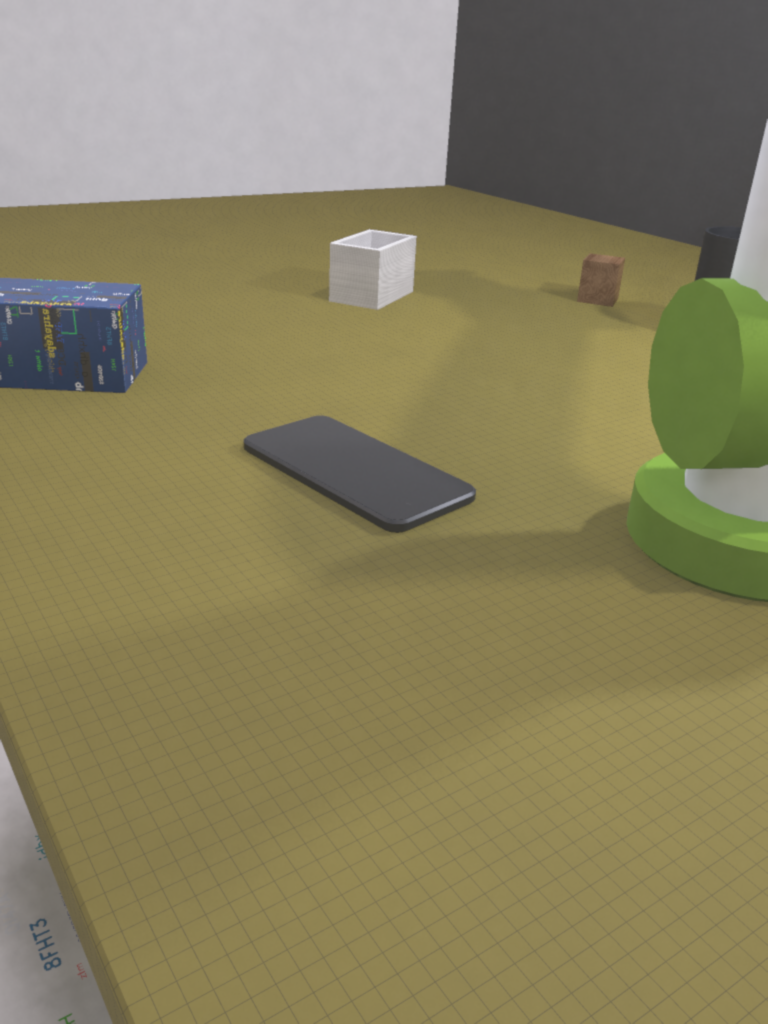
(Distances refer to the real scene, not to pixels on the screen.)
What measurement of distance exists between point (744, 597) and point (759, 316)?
5.64 inches

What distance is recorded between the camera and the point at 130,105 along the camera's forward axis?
3.640m

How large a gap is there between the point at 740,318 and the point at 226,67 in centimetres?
360.8

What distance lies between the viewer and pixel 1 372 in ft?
2.177

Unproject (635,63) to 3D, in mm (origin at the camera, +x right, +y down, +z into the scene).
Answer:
(377, -673, 1320)

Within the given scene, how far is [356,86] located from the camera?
3.444m

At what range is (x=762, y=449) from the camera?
428mm

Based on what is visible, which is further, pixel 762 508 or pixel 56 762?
pixel 762 508

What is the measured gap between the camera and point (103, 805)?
1.038 feet

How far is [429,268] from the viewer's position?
1.092 meters

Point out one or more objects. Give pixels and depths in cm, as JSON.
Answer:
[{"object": "block", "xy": [600, 279], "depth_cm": 96.2}, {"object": "phone", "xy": [361, 472], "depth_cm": 55.0}]

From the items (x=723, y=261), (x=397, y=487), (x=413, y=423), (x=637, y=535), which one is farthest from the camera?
(x=723, y=261)

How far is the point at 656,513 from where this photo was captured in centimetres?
47.3

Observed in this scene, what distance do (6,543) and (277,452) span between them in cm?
17.5

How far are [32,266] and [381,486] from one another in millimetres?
673

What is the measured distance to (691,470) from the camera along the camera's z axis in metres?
0.486

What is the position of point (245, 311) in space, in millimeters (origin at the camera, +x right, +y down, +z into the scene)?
(-139, -202, 885)

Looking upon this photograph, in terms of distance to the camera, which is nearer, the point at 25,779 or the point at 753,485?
the point at 25,779
